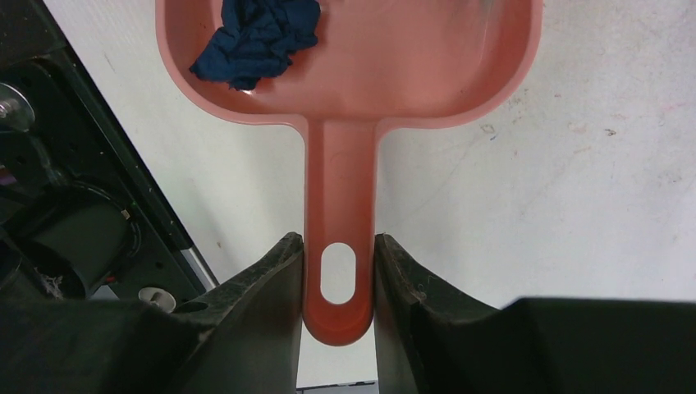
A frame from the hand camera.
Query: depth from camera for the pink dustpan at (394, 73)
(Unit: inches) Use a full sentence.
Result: The camera is separated from the pink dustpan at (394, 73) by 5.7 inches.
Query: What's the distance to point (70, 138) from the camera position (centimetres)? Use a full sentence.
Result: In this image, the depth of point (70, 138) is roughly 21.9 centimetres.
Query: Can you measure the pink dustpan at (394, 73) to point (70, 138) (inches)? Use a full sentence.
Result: The actual distance between the pink dustpan at (394, 73) and point (70, 138) is close to 8.1 inches.
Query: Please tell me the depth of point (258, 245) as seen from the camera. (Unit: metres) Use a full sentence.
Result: The range from the camera to point (258, 245) is 0.262 metres.
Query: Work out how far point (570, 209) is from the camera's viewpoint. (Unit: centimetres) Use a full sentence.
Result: Point (570, 209) sits 23.2 centimetres from the camera.
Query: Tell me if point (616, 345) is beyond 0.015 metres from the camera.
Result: yes
